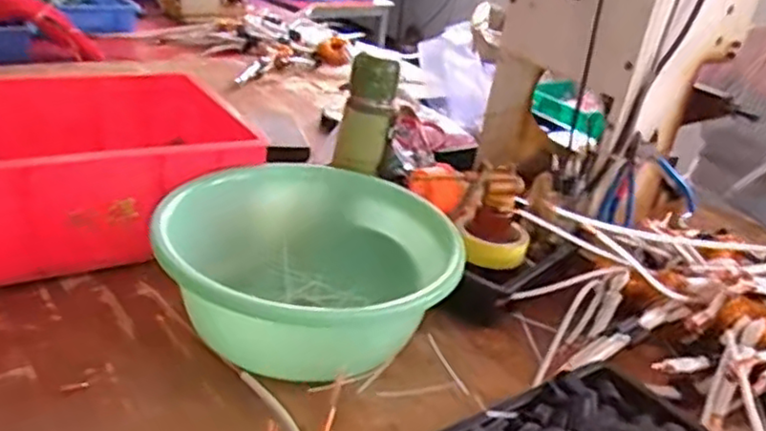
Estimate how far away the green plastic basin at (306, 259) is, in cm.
72.2
